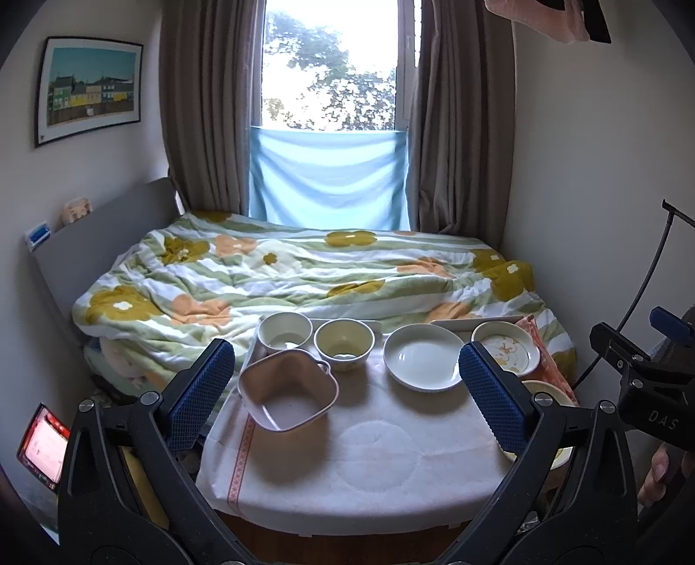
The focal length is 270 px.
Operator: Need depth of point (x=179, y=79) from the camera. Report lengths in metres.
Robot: 1.204m
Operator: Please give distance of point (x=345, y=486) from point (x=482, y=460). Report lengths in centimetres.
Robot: 24.2cm
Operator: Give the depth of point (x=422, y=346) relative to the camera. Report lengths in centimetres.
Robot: 60.4cm
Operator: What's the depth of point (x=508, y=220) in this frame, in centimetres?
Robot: 155.2cm
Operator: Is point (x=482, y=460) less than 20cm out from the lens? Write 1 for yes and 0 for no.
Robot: 0
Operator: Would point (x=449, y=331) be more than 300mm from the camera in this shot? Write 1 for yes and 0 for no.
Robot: 1
